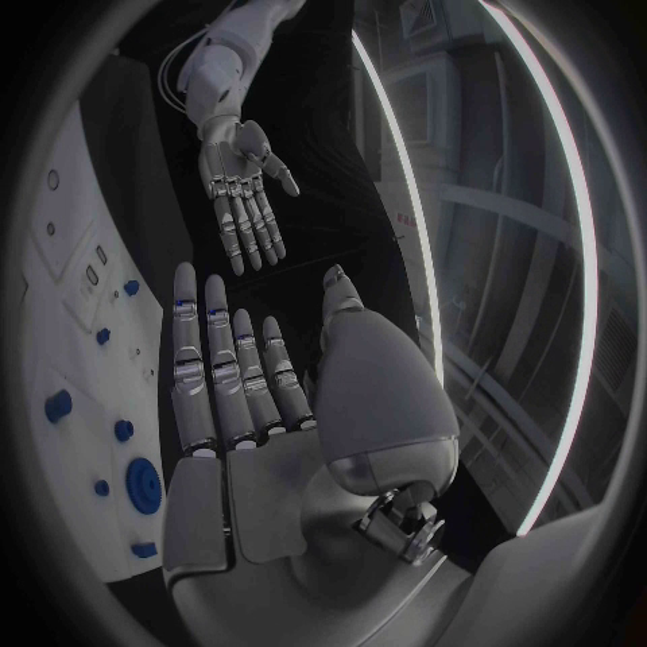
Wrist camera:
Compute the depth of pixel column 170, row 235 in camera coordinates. Estimated at 40.6 centimeters.
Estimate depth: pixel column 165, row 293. Pixel column 165, row 293 sits about 34.3 centimeters away.
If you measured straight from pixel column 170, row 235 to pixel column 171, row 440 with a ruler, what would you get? 45.3 centimeters or so.
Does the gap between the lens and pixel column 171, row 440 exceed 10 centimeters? Yes.
